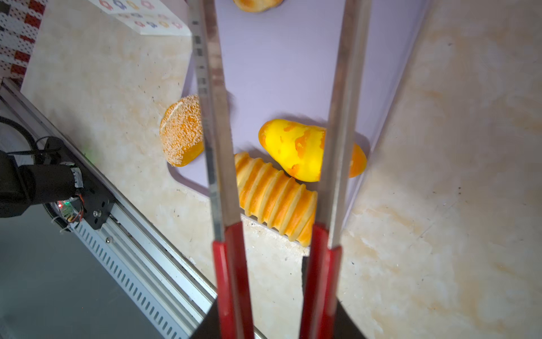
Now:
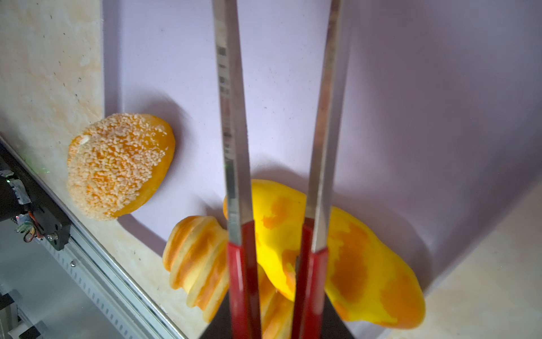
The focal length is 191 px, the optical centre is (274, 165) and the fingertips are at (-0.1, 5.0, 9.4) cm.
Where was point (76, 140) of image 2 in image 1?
[168, 109]
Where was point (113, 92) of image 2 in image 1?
[187, 88]
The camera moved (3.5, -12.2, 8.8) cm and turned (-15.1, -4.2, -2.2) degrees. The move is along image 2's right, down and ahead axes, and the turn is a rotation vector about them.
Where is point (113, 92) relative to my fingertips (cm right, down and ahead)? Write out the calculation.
In image 1: (187, 88)
Lens distortion: small
With the camera's turn undone = (187, 88) rotated by (15.1, 4.2, 2.2) degrees = (195, 21)
Shift in x = 195 - 113 = 82 px
Pixels from centre = 195 - 274 = -79 px
Depth = (focal length * move right - pixels from centre * move ahead) / shift = (191 * 3.5 - (-79) * 8.8) / 82 = (668.5 - (-695.2)) / 82 = 1363.7 / 82 = 16.6 cm
Right of the camera: about -14.2 cm
Down from the camera: about -6.0 cm
Offset = (right, down, depth) - fingertips = (-14.2, -6.0, 16.6) - (-0.1, 5.0, 9.4) = (-14.1, -11.0, 7.2) cm
Between the fingers? no
